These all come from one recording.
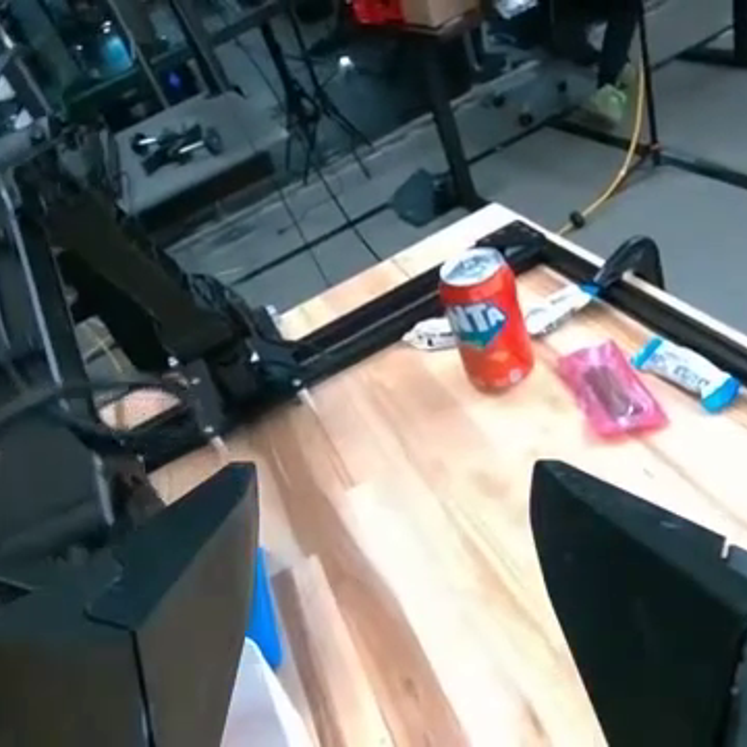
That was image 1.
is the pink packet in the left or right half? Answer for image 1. right
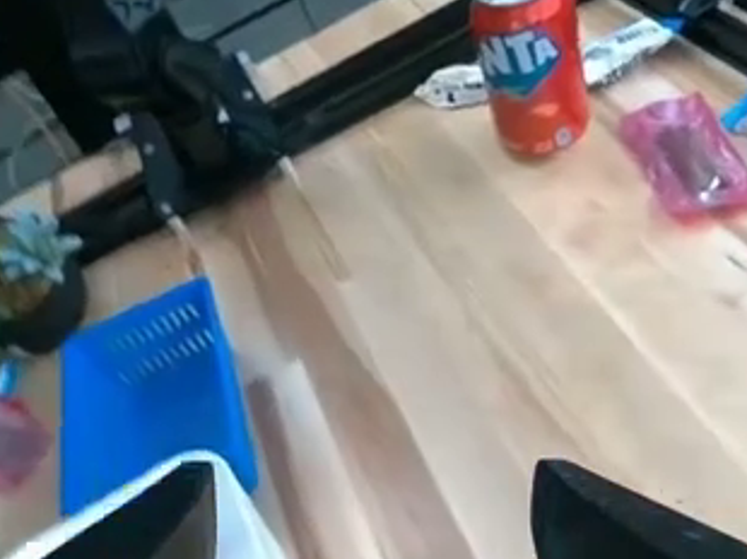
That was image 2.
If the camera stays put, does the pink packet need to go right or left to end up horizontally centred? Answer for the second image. left
